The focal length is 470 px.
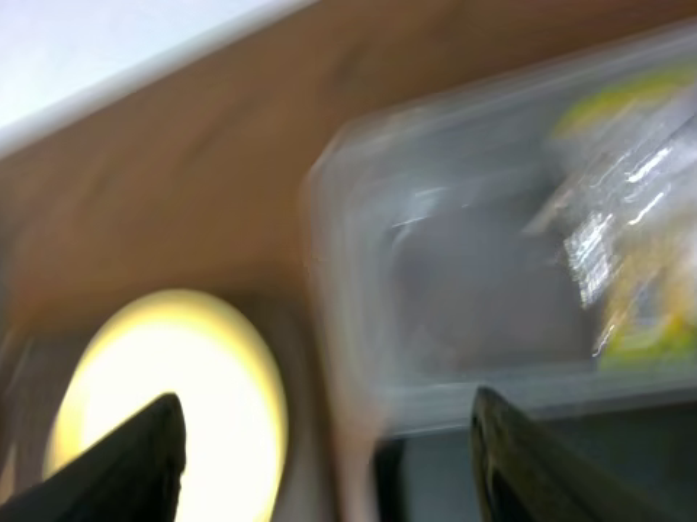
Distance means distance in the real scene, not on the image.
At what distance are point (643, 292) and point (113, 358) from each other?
1.126ft

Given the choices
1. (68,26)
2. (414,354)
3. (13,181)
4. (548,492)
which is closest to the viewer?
(548,492)

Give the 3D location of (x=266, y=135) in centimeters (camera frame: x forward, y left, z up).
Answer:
(37.0, 6.5, 10.0)

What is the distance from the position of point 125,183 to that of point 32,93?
123 mm

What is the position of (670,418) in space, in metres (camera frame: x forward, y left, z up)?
(0.253, -0.166, -0.082)

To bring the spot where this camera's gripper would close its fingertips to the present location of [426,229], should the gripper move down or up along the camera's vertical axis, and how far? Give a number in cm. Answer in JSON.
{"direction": "up", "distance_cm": 5.4}

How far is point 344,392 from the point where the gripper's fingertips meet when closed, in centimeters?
21.7

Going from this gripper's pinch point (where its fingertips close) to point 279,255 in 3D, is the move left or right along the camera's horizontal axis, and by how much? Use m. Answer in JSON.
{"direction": "left", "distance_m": 0.044}

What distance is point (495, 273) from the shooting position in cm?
28.7

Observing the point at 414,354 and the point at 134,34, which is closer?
the point at 414,354

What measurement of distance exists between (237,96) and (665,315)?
33.3cm

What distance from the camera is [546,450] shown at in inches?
2.74

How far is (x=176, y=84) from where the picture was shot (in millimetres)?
410

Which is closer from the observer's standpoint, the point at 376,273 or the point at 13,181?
the point at 376,273

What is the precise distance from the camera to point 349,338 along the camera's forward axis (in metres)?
0.31

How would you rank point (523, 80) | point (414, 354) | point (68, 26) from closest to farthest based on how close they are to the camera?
1. point (414, 354)
2. point (523, 80)
3. point (68, 26)

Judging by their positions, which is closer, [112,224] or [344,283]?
[344,283]

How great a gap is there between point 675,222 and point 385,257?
0.523 feet

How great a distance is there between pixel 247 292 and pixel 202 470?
0.405ft

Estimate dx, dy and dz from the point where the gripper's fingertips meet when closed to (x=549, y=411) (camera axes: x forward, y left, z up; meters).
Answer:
(0.170, -0.116, -0.048)

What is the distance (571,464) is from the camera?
66mm

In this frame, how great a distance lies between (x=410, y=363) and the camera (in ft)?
0.97

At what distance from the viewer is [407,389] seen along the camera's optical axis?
29.3cm

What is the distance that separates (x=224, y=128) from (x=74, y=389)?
9.25 inches

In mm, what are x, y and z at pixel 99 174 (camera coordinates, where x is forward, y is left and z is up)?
(414, 228, 79)

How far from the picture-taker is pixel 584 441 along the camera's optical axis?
26.1cm

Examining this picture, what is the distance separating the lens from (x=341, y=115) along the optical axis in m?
0.35
